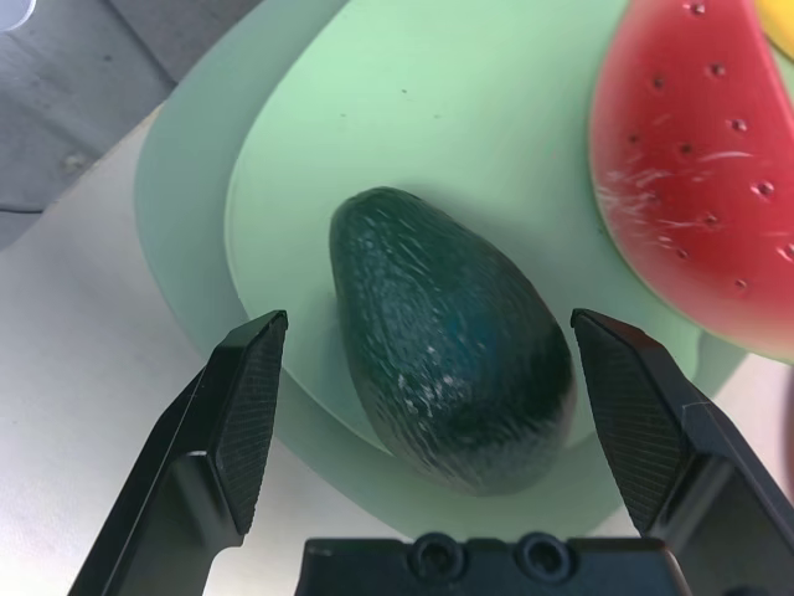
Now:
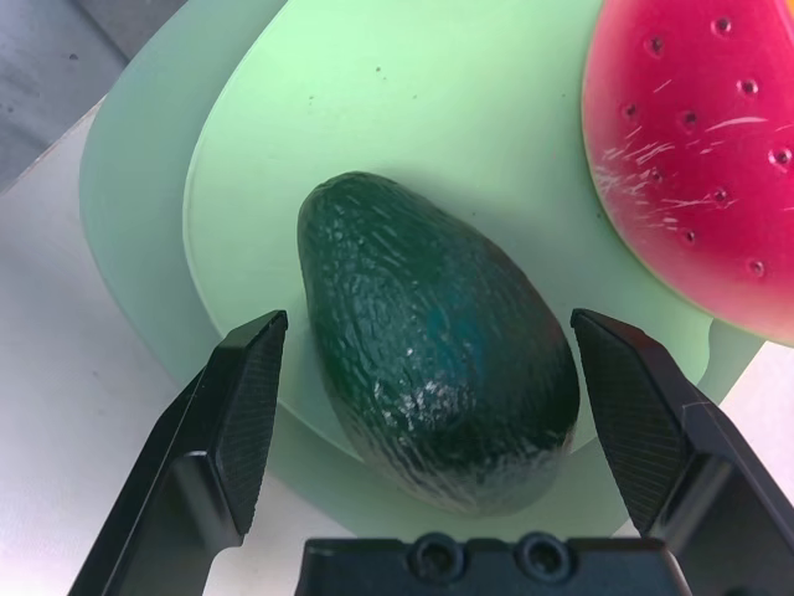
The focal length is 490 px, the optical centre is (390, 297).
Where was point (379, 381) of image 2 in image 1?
[403, 374]
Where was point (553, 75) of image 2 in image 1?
[564, 101]
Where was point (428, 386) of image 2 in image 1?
[446, 380]
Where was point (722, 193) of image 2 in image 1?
[712, 217]
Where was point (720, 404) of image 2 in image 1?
hidden
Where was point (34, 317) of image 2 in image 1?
[89, 305]
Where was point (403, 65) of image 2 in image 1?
[427, 88]
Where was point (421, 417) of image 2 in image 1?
[439, 406]
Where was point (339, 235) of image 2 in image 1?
[370, 244]
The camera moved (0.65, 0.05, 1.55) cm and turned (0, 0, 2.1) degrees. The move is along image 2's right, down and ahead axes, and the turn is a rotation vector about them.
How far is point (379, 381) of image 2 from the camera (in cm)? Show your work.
In image 1: (403, 374)
Lens distortion: small
With the camera's turn undone = (403, 374) rotated by (0, 0, -2.1) degrees = (406, 373)
Parallax in x = 406 - 379 = 27 px
Pixels from centre = 406 - 390 = 16 px
Depth = (focal length * move right - pixels from centre * move ahead) / parallax = (490 * 0.65 - 16 * 1.55) / 27 = (318.5 - 24.8) / 27 = 293.7 / 27 = 10.9 cm
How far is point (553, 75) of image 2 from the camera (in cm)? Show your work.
In image 1: (564, 101)
Lens distortion: small
With the camera's turn undone = (564, 101) rotated by (0, 0, -2.1) degrees = (557, 95)
Parallax in y = 95 - 75 = 20 px
Pixels from centre = 95 - 297 = -202 px
Depth = (focal length * move down - pixels from centre * move ahead) / parallax = (490 * 0.05 - (-202) * 1.55) / 20 = (24.5 - (-313.1)) / 20 = 337.6 / 20 = 16.9 cm
